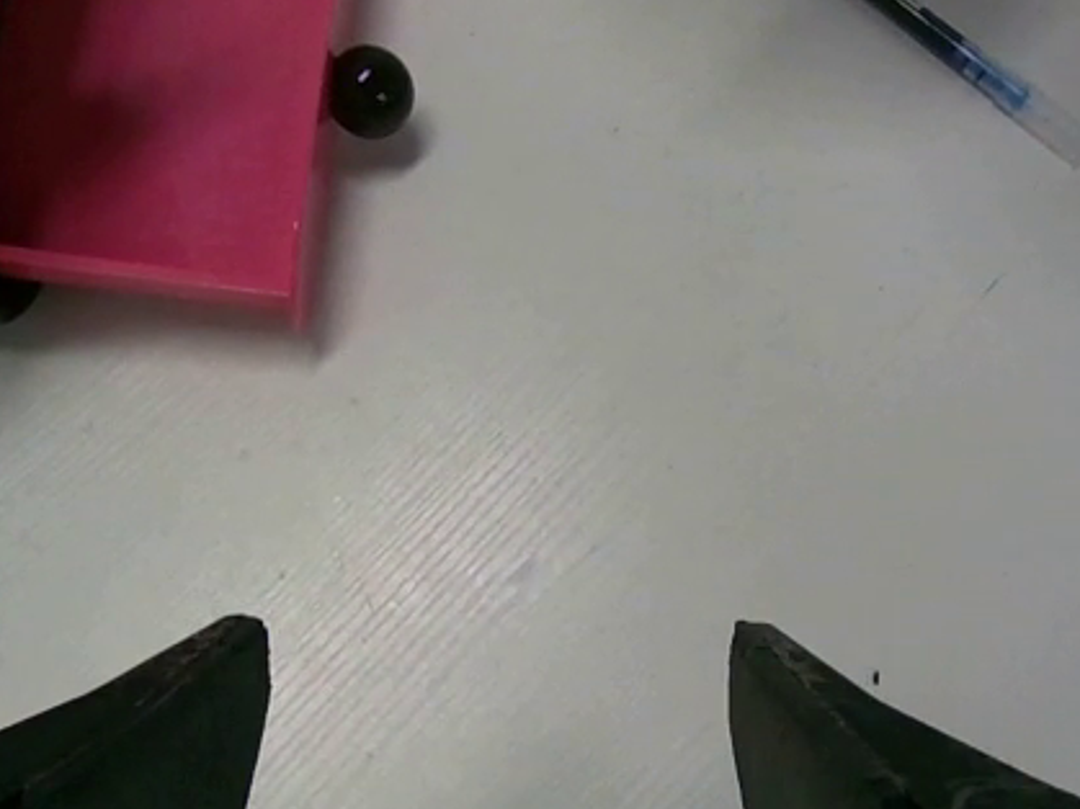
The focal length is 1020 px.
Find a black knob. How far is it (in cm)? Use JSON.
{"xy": [375, 94], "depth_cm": 34.1}
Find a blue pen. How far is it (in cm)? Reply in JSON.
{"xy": [993, 81], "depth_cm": 38.7}
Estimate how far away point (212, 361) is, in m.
0.35
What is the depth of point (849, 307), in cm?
36.4
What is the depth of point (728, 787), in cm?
32.1
